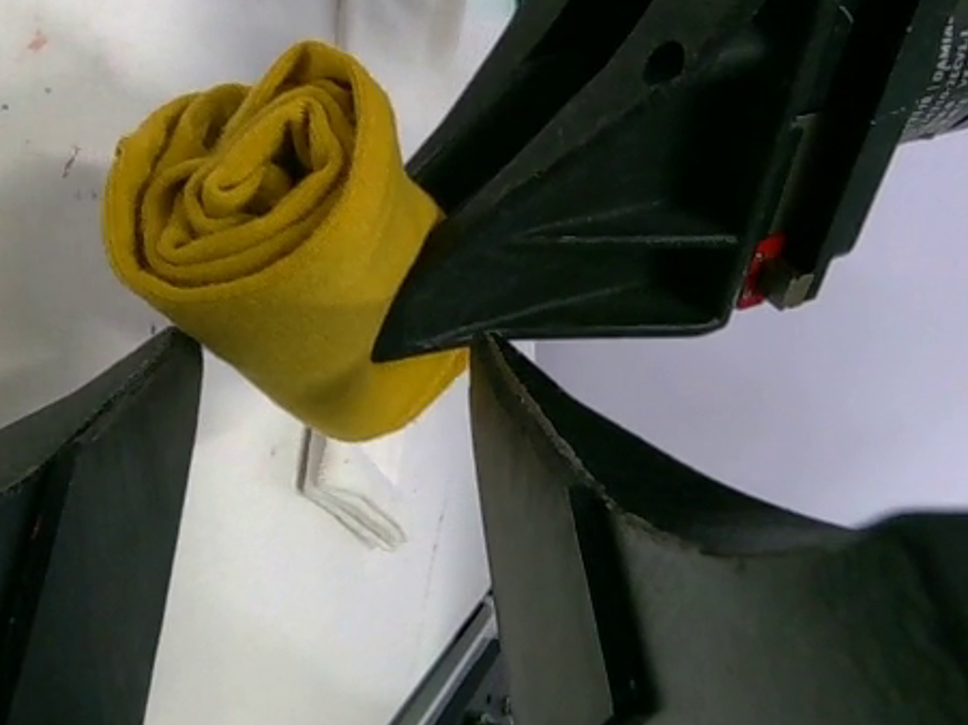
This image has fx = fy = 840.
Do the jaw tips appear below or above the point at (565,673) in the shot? above
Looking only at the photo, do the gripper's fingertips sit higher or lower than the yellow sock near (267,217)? lower
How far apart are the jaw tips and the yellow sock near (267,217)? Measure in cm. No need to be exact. 4 centimetres
